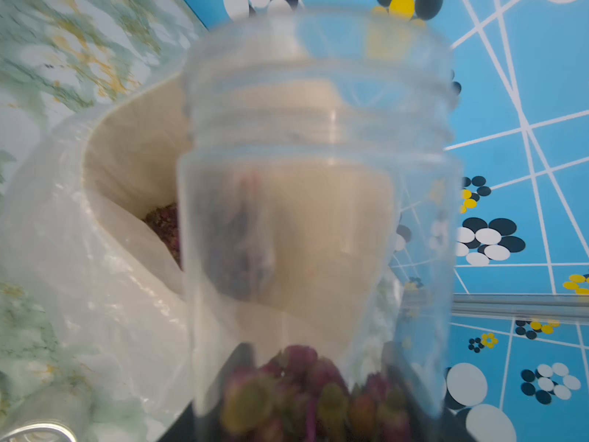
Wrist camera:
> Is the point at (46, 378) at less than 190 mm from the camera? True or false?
false
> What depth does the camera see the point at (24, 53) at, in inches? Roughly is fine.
13 in or so.
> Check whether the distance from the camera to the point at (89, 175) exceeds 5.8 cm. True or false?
true
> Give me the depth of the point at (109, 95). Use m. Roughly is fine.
It's about 0.37 m away.
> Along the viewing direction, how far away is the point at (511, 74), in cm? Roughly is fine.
That's 30 cm.
